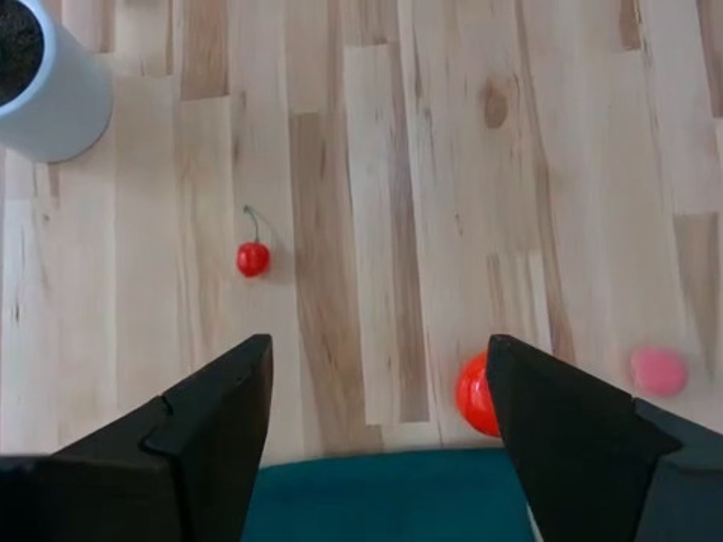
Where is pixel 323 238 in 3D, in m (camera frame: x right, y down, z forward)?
(-0.028, -0.024, 0.357)

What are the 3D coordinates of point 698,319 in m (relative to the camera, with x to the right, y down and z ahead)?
(0.238, 0.035, 0.350)

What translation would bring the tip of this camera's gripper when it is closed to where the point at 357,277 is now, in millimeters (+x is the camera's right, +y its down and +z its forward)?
(-9, -15, 244)

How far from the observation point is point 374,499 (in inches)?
13.00

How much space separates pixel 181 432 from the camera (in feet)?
0.202

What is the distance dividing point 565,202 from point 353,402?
8.34 inches

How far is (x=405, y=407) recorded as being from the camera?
345 mm

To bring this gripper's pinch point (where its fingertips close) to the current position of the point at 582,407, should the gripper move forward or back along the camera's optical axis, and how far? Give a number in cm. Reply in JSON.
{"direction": "back", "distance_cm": 3.7}

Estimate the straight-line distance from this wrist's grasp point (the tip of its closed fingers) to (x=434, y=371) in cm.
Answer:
24.8

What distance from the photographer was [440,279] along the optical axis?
1.167 ft

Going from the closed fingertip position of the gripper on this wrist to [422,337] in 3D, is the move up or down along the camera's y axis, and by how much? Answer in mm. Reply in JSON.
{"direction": "down", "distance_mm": 28}

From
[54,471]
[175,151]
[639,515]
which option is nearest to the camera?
[54,471]

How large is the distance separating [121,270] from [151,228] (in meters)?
0.039

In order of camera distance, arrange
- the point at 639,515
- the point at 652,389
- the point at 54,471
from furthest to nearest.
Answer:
the point at 652,389, the point at 639,515, the point at 54,471

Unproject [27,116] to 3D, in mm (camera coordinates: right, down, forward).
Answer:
(-216, -100, 306)

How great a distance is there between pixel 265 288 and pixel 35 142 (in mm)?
191

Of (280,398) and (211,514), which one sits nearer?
(211,514)

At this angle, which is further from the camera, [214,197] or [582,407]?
[214,197]

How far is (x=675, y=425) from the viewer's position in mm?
68

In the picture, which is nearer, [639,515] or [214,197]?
[639,515]

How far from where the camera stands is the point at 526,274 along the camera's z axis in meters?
0.356

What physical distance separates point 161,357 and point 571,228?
12.33 inches

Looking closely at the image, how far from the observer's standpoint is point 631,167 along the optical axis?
1.193ft

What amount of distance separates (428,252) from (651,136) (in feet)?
0.612

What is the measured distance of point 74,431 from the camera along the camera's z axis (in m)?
0.345

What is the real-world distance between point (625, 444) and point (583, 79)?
373 mm

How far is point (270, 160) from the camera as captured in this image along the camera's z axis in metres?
0.365
